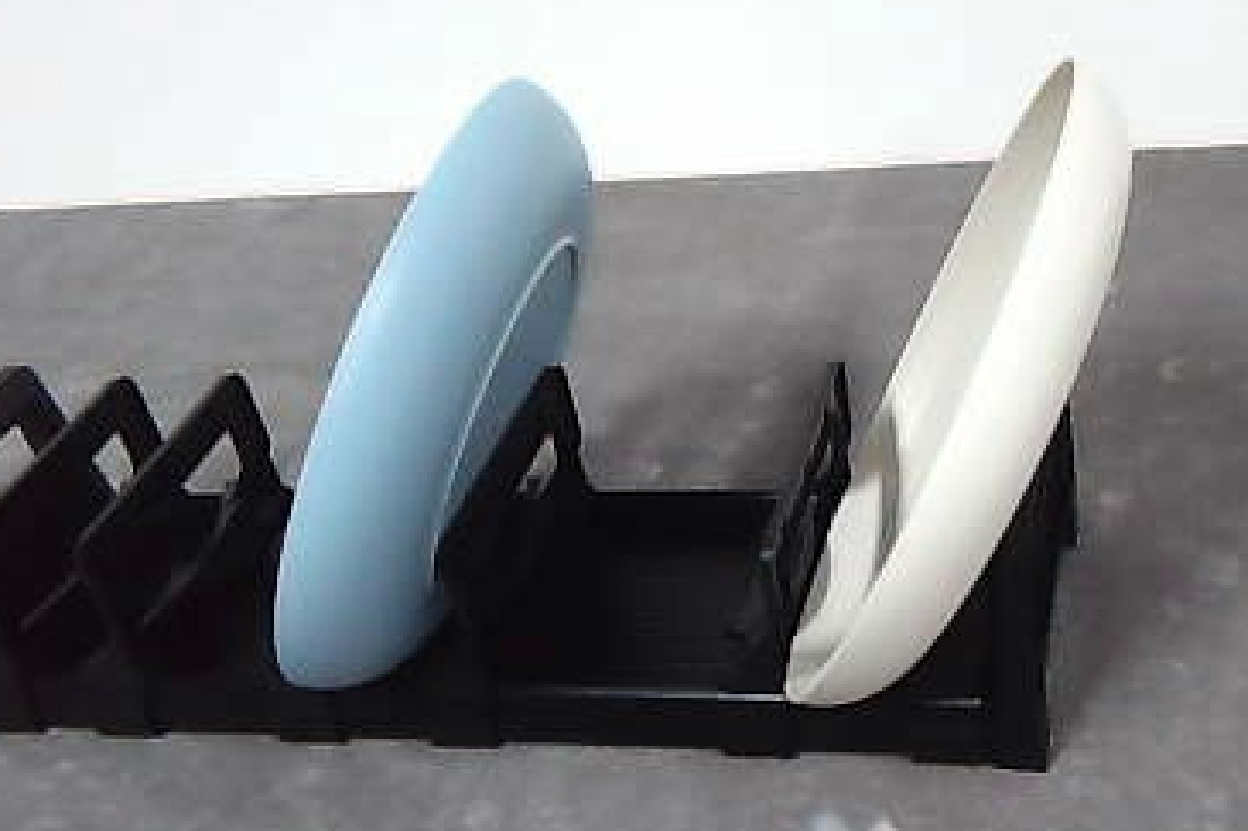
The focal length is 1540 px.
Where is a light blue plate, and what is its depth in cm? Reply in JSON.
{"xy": [466, 309], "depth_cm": 40.2}
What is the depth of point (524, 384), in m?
0.504
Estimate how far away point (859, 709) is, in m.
0.464
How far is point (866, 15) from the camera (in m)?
0.758
